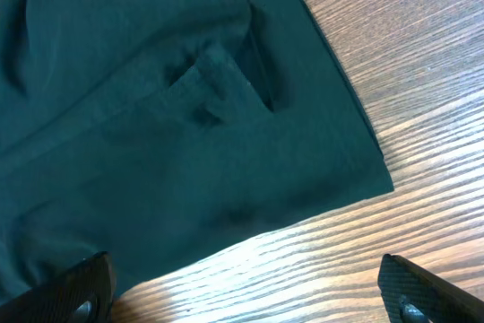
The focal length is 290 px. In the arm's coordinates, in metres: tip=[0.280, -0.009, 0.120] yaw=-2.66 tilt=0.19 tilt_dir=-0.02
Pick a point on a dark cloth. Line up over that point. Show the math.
Dark cloth: pixel (170, 131)
Going straight down, the gripper lands at: (282, 149)
Offset right in the picture ≈ -0.089 m
Offset up in the picture ≈ 0.009 m
Picture right, in the arm's axes = (cos(yaw), sin(yaw)) = (cos(-2.66), sin(-2.66)) = (-0.886, -0.463)
Picture up, in the arm's axes = (-sin(yaw), cos(yaw)) = (0.463, -0.886)
Move = offset right × picture right + offset up × picture up = -0.089 × (-0.886, -0.463) + 0.009 × (0.463, -0.886) = (0.083, 0.033) m
New position = tip + move = (0.280, -0.009) + (0.083, 0.033) = (0.363, 0.024) m
Length of the move = √(0.083² + 0.033²) = 0.089 m
Lined up before the move (within 0.02 m)? 0.089 ≥ 0.02, so no
